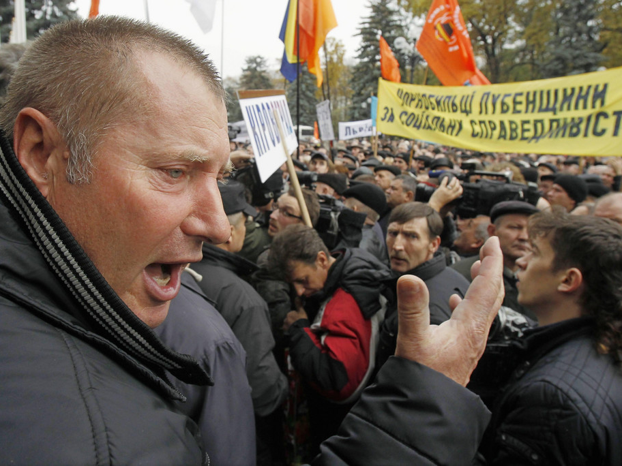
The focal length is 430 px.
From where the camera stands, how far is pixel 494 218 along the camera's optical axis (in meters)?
3.84

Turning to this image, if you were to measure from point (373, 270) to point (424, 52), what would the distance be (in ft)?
19.7

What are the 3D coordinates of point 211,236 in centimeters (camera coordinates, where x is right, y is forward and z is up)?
(-24, 106, -1)

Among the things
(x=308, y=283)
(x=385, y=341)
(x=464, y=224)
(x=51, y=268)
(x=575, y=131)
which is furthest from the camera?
(x=575, y=131)

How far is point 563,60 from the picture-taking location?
29.4 m

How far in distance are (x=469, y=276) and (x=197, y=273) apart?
85.9 inches

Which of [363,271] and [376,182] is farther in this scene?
[376,182]

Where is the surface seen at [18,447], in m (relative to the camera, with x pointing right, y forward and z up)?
(-0.41, 0.59, -0.30)

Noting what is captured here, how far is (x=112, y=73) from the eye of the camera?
915mm

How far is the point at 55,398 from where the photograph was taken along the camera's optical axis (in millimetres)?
654

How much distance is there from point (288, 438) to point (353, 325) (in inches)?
41.9

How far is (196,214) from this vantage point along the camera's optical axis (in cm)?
105

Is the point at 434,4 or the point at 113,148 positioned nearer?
the point at 113,148

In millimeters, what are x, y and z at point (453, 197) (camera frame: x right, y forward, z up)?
(1397, 4201, 345)

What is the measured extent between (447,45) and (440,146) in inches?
675

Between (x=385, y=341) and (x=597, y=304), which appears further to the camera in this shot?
(x=385, y=341)

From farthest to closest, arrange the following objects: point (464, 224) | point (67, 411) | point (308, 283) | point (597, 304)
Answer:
point (464, 224) > point (308, 283) > point (597, 304) > point (67, 411)

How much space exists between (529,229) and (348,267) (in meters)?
1.10

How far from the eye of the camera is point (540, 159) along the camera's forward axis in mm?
11513

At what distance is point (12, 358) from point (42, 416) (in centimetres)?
11

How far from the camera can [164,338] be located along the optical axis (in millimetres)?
1588

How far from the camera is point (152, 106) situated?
0.93m

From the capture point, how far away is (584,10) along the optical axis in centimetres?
2861
